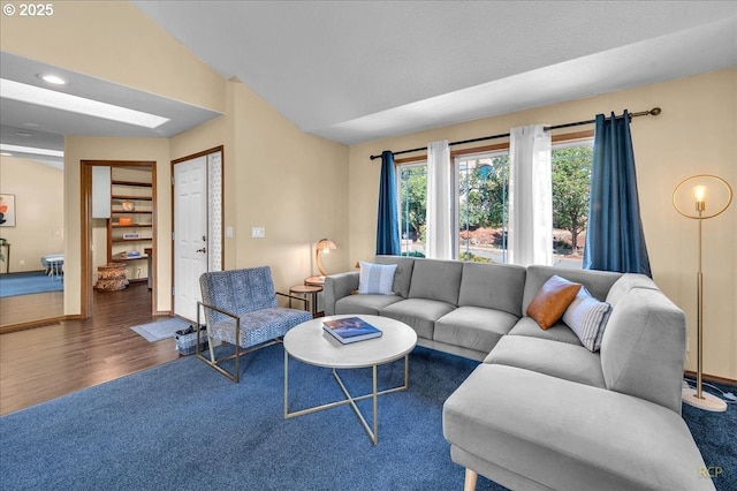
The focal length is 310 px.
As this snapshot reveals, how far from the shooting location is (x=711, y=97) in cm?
248

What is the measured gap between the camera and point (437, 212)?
12.6 feet

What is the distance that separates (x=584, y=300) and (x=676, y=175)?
56.0 inches

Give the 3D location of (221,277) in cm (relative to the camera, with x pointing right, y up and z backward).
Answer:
(-140, -30, -300)

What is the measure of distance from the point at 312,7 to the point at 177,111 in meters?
1.99

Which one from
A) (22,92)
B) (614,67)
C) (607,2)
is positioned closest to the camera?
(607,2)

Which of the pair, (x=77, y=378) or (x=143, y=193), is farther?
(x=143, y=193)

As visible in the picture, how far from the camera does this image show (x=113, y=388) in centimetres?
240

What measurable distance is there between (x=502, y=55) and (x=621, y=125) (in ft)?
4.23

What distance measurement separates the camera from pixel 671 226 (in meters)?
2.64

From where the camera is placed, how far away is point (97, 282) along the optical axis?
6.03 meters

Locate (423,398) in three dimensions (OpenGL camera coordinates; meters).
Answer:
(0.40, -1.10, -2.28)

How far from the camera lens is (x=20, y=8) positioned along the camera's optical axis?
234 centimetres

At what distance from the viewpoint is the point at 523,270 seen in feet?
9.84

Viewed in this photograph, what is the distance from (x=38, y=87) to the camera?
2.92 m

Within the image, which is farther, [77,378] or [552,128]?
[552,128]

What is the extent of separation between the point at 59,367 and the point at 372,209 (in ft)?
12.0

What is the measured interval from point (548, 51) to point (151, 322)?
5119 mm

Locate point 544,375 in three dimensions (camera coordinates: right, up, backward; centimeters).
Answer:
(93, -68, -166)

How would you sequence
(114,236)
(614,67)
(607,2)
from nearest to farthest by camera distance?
(607,2)
(614,67)
(114,236)

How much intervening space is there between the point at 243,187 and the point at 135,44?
1.55 meters

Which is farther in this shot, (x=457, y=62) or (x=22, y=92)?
(x=22, y=92)

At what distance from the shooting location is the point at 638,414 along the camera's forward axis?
1301 millimetres
